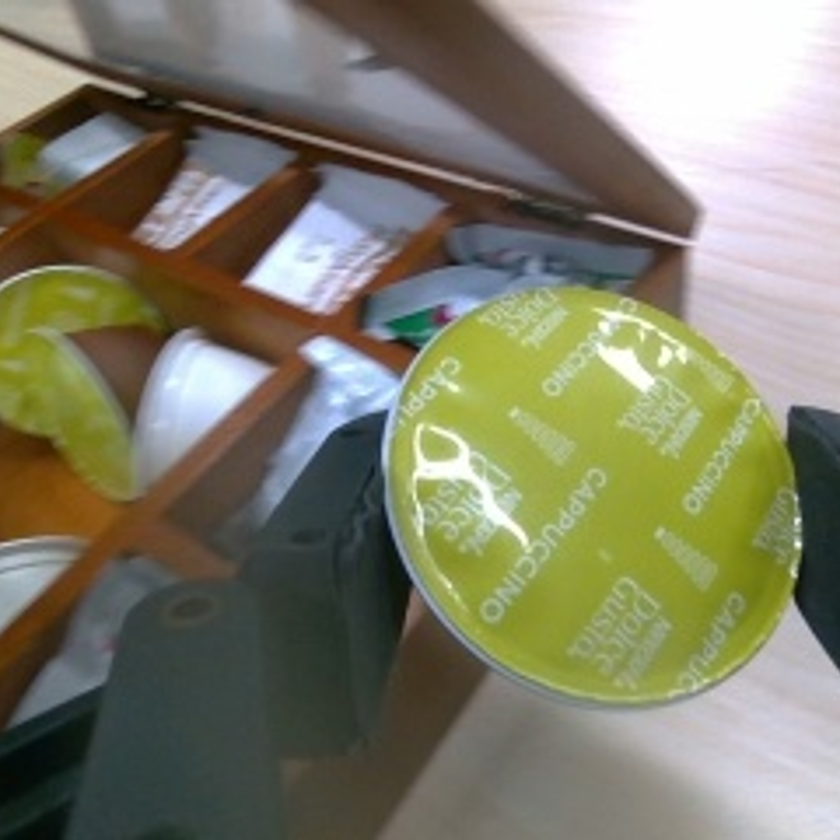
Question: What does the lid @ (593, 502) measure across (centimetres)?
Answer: 4.9

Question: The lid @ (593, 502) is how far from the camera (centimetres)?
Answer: 8.2

